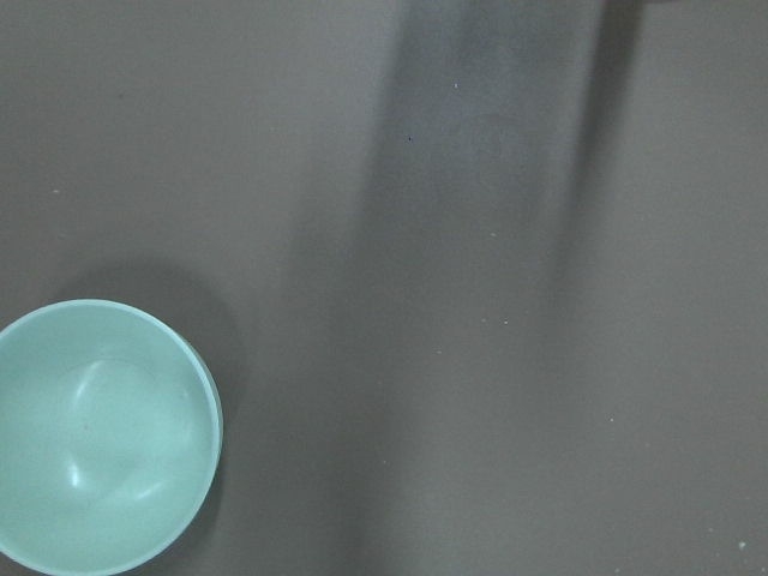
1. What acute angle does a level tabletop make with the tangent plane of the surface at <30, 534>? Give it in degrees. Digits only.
73
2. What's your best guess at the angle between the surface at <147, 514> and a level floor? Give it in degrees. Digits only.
61
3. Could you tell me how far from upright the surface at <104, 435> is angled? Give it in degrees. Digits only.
87
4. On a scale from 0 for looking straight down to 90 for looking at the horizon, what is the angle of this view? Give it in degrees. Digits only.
5
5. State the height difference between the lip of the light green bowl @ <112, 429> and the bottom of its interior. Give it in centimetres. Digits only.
5.0
